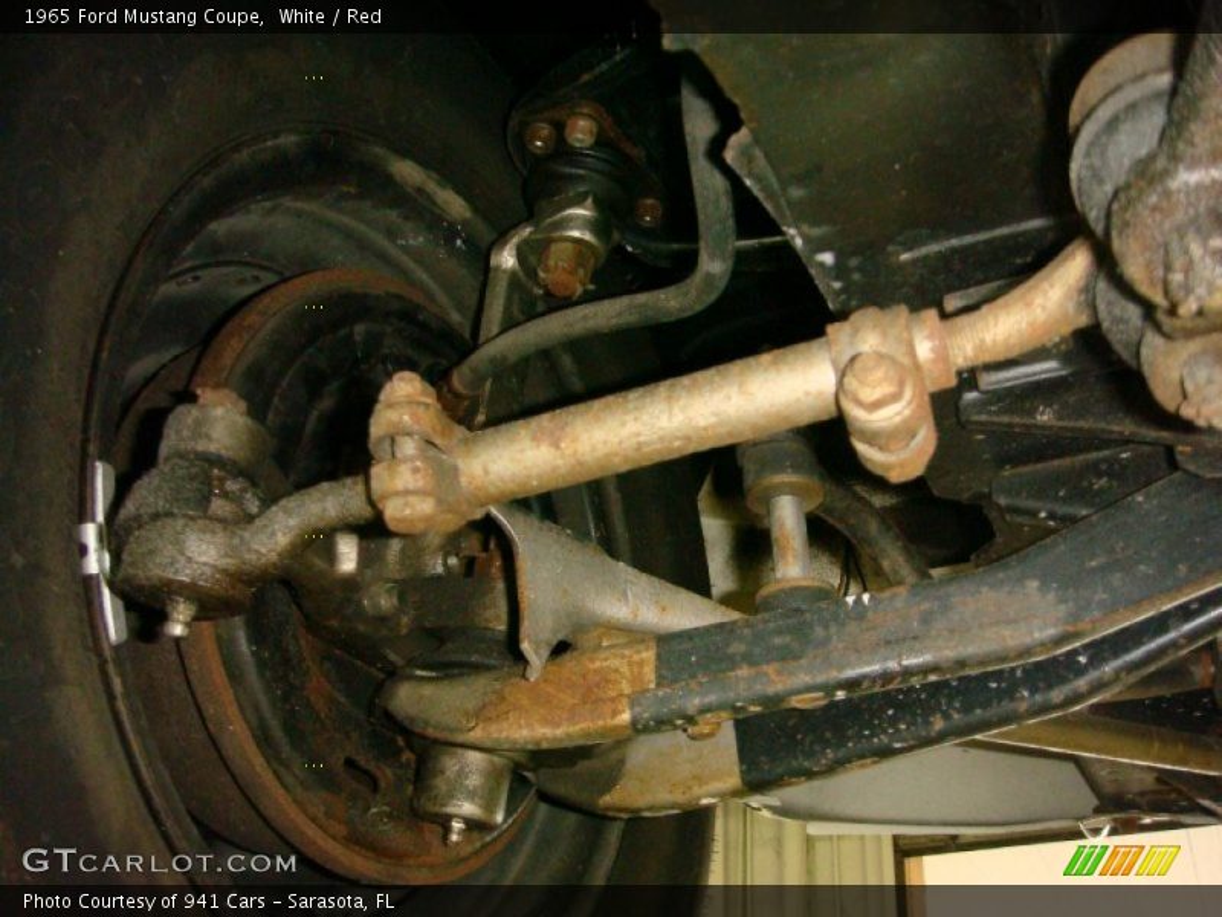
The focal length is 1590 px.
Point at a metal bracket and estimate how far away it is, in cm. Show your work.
Location: (587, 592)
Endpoints: (514, 567), (737, 619)
Size in pixels = sqrt((737 - 514)^2 + (619 - 567)^2) = 229 px
Physical size ≈ 9.0 cm
Depth = focal length * physical size / size in pixels = 1590 * 9.0 / 229 = 62.5 cm
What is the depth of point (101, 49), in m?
0.543
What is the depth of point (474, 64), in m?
0.759
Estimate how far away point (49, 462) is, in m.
0.508
